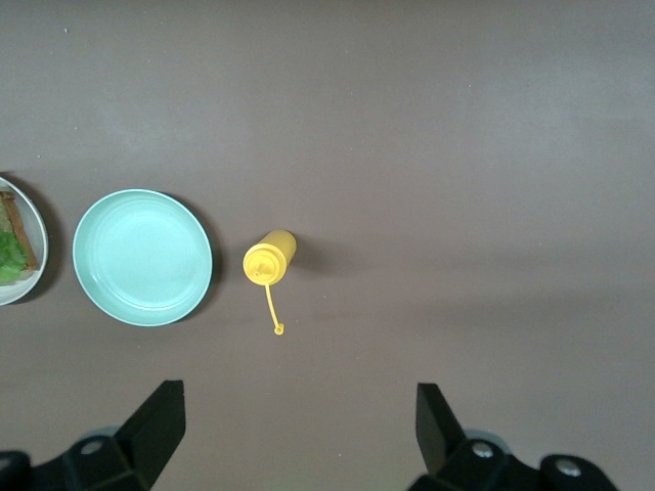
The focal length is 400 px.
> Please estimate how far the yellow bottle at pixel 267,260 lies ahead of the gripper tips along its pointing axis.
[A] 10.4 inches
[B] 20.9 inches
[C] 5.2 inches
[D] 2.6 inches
A
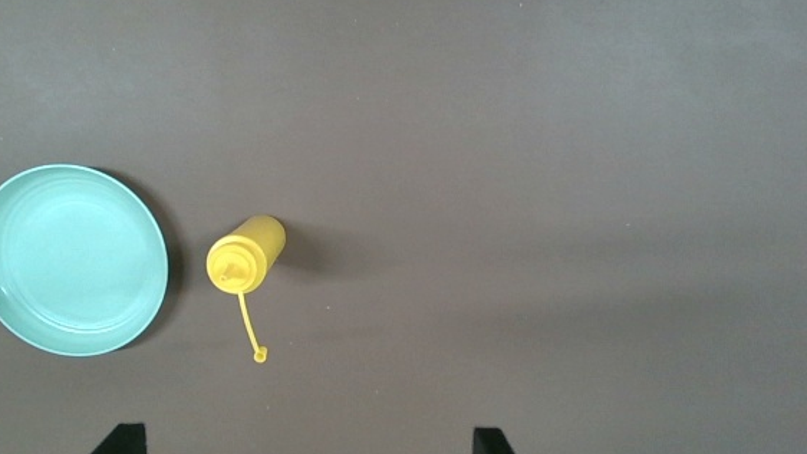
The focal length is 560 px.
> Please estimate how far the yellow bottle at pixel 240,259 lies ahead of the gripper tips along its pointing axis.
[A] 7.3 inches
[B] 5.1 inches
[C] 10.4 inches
C
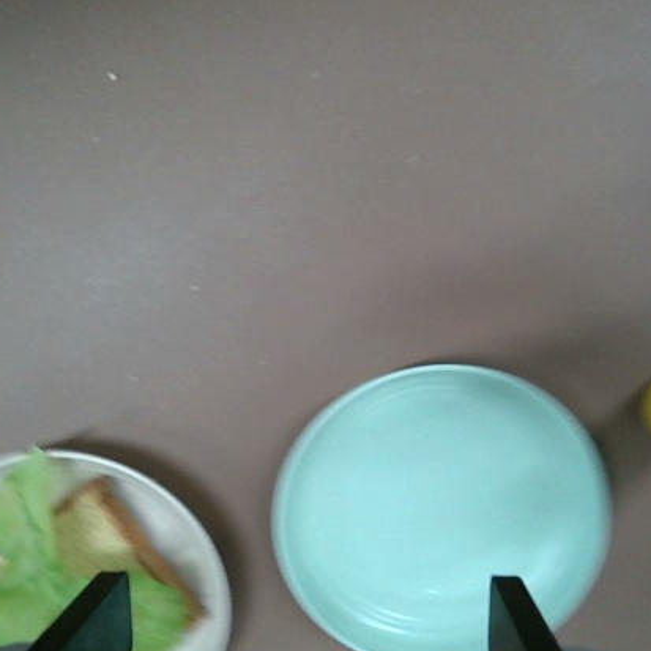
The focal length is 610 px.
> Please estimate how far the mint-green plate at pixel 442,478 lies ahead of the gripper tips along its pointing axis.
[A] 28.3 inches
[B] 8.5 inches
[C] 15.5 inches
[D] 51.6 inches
B
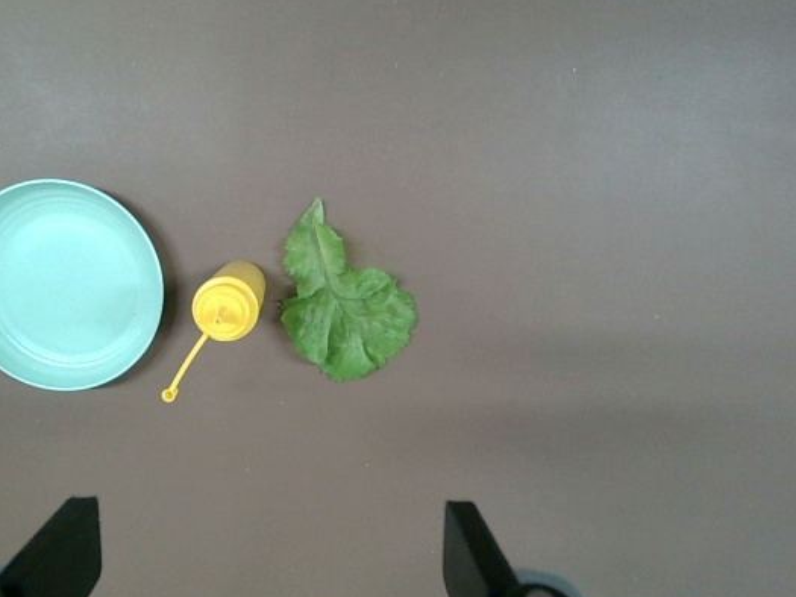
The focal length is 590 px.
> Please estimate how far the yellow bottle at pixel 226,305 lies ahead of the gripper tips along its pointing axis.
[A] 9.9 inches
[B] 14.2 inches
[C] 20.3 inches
A
